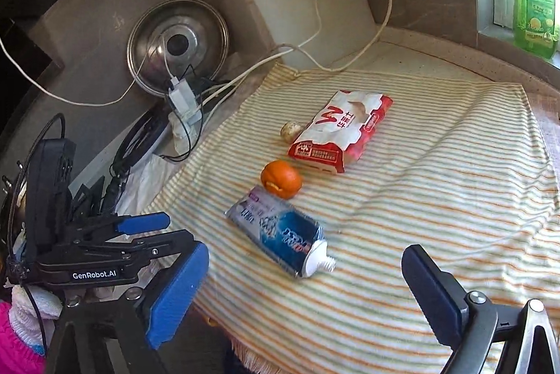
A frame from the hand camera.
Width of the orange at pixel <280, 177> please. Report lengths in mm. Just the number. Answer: 49
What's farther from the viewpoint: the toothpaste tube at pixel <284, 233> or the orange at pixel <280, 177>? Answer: orange
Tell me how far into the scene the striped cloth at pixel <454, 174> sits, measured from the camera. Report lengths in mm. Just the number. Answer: 239
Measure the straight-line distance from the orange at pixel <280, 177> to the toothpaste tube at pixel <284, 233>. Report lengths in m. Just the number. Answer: 0.069
